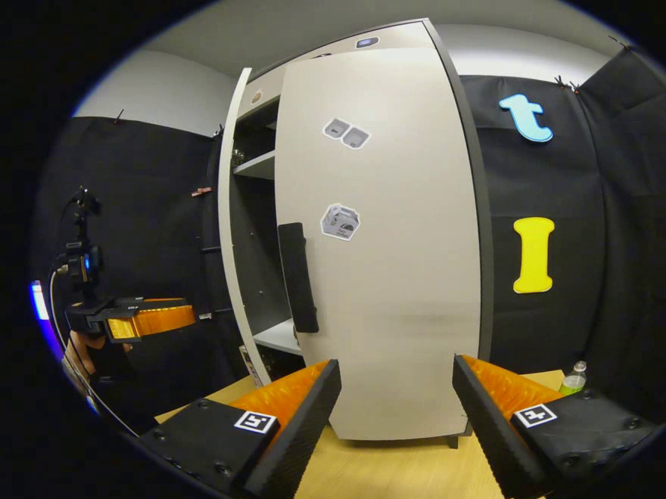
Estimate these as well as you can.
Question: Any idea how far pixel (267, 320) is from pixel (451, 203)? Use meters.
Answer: 0.544 m

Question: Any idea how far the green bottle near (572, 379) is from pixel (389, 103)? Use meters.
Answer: 0.715 m

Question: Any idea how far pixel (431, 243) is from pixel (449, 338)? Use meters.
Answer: 0.153 m

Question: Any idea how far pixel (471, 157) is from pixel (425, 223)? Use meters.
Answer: 0.115 m

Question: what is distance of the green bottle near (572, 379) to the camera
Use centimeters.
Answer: 24.8 cm

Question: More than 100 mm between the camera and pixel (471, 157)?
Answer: Yes

